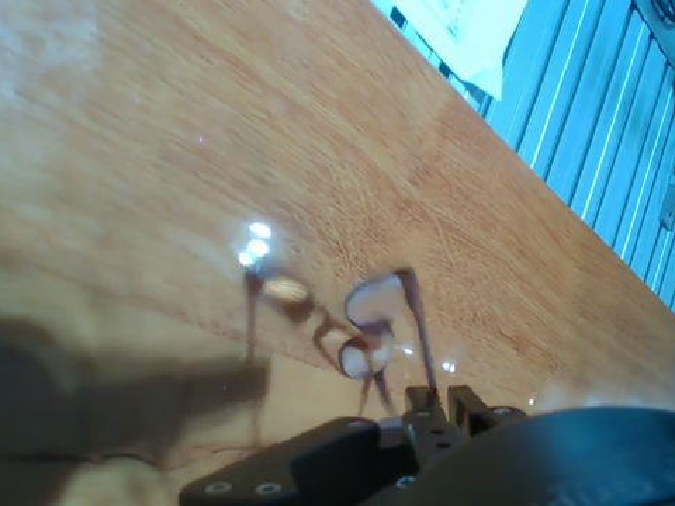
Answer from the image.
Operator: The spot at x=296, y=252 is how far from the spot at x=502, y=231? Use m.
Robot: 0.174 m
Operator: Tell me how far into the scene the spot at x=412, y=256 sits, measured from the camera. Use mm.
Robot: 344 mm
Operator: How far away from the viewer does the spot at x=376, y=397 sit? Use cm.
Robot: 33.8 cm
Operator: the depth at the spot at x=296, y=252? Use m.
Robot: 0.284 m
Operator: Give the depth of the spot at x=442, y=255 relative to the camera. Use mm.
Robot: 363 mm
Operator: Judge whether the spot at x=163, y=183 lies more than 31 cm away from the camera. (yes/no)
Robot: no
